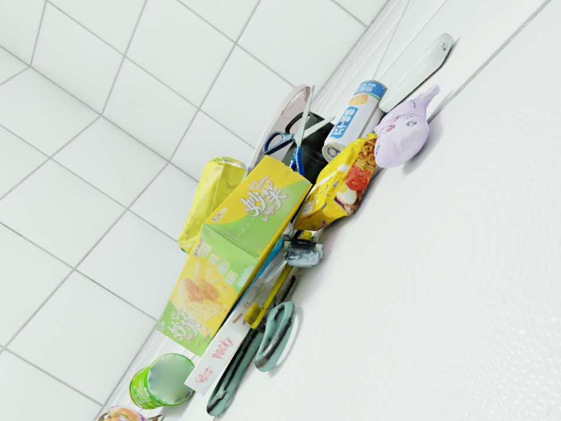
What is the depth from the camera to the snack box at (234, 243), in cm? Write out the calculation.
Opposite edges: (285, 164), (173, 340)
Actual size across the view ≈ 25.0 cm
Size in pixels = sqrt((285 - 173)^2 + (340 - 164)^2) = 209 px
Focal length ≈ 540 px
Depth = focal length * actual size / size in pixels = 540 * 25.0 / 209 = 64.6 cm
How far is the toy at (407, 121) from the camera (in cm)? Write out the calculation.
Opposite edges: (374, 146), (439, 90)
Actual size across the view ≈ 8.4 cm
Size in pixels = sqrt((439 - 374)^2 + (146 - 90)^2) = 86 px
Depth = focal length * actual size / size in pixels = 540 * 8.4 / 86 = 52.7 cm
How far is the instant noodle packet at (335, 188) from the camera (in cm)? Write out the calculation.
Opposite edges: (370, 133), (314, 231)
Actual size across the view ≈ 13.1 cm
Size in pixels = sqrt((370 - 314)^2 + (231 - 133)^2) = 113 px
Depth = focal length * actual size / size in pixels = 540 * 13.1 / 113 = 62.6 cm
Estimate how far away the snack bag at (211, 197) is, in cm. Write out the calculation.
Opposite edges: (242, 162), (179, 247)
Actual size across the view ≈ 17.2 cm
Size in pixels = sqrt((242 - 179)^2 + (247 - 162)^2) = 106 px
Depth = focal length * actual size / size in pixels = 540 * 17.2 / 106 = 87.6 cm
